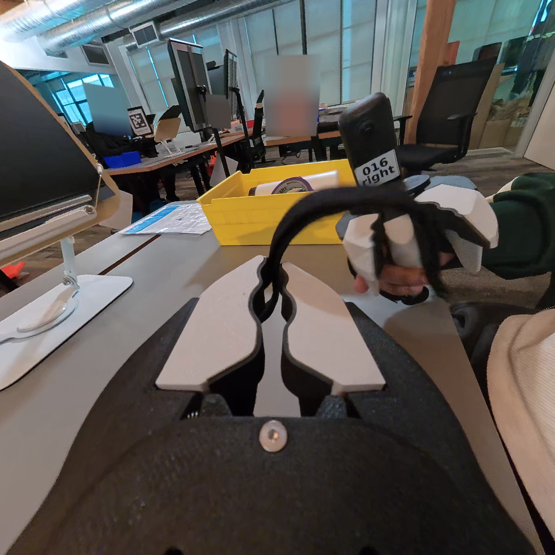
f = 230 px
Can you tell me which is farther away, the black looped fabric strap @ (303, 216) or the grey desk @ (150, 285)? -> the grey desk
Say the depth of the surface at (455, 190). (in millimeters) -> 166 millimeters
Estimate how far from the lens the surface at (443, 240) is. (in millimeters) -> 188 millimeters
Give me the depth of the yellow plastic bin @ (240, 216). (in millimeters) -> 427 millimeters
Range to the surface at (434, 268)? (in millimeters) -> 165 millimeters
